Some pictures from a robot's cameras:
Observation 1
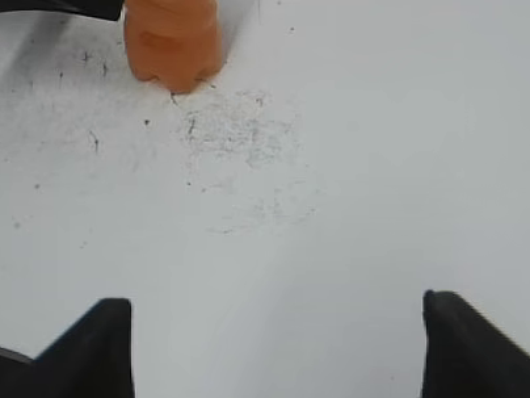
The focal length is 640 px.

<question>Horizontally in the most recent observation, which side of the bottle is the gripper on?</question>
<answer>right</answer>
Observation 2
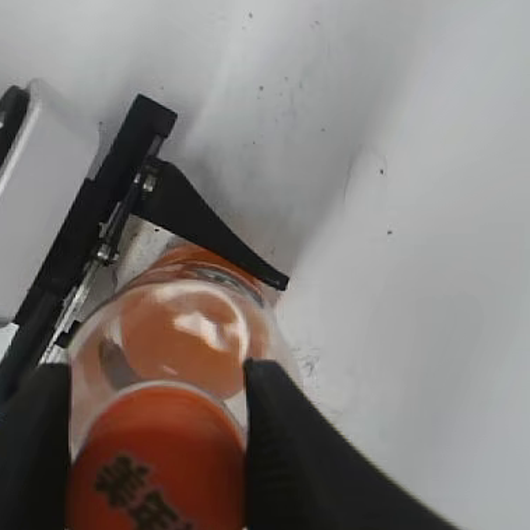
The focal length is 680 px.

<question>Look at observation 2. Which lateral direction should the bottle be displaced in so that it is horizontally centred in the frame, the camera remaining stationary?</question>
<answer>right</answer>
